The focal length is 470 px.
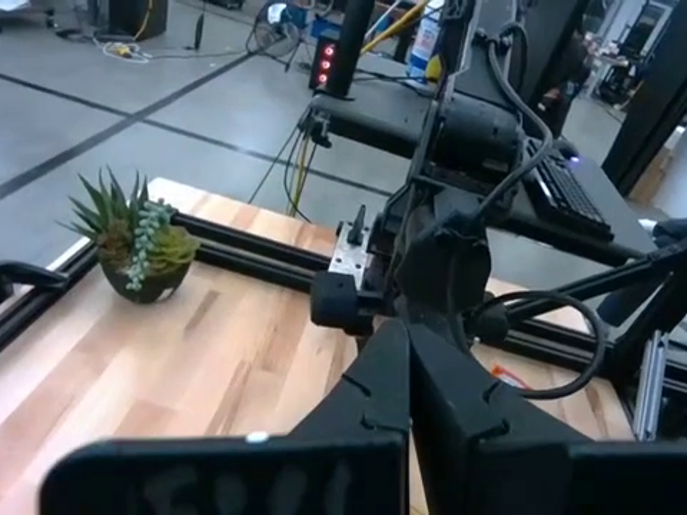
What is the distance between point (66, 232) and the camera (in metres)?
1.944

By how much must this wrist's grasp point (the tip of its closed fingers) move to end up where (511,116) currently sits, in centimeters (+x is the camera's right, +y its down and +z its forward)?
(11.2, -12.7, 23.7)

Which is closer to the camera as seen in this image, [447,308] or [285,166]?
[447,308]

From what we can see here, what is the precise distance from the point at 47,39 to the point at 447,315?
4.389 m

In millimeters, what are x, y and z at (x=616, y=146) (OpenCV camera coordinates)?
(2175, -885, 3565)

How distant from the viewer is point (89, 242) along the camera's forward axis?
58.8 cm

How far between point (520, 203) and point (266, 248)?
1.770 feet

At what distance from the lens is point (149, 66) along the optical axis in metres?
3.705

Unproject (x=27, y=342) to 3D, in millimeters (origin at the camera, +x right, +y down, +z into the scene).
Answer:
(-318, 86, 481)

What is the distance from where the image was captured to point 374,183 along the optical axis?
291.5cm

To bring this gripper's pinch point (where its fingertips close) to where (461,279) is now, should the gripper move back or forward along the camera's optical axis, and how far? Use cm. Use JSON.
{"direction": "forward", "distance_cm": 19.9}

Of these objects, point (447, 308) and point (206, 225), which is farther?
point (206, 225)

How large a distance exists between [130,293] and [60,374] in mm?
113

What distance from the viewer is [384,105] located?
0.971 m

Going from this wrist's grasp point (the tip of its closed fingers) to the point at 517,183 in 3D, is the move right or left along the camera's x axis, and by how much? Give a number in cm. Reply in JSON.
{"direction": "right", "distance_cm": 11.4}

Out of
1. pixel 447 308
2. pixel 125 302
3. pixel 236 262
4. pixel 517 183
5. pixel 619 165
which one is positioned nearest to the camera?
pixel 447 308

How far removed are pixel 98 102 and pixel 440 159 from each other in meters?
3.202

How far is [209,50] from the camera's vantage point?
4411mm

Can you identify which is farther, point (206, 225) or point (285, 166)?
point (285, 166)

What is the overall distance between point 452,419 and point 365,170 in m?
3.041

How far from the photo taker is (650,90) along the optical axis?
3.334 m

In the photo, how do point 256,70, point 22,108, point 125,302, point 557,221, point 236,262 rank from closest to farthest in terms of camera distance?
point 125,302 → point 236,262 → point 557,221 → point 22,108 → point 256,70

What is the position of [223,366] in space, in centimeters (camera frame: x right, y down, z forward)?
(-13.0, 12.0, 51.5)

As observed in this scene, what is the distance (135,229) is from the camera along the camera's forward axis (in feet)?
1.705

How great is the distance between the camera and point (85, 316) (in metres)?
0.526

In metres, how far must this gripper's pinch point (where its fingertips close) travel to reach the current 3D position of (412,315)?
0.208

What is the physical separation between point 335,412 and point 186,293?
563 mm
